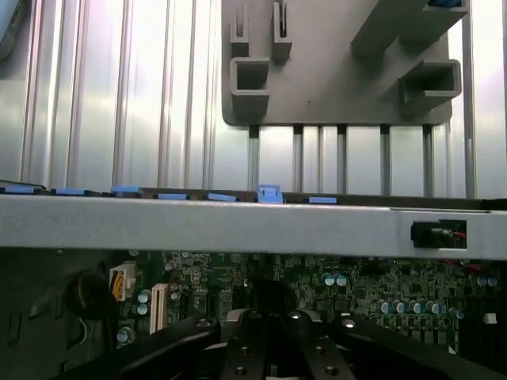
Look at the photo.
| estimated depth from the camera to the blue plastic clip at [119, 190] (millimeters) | 127 |
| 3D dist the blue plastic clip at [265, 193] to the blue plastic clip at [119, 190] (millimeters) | 62 |
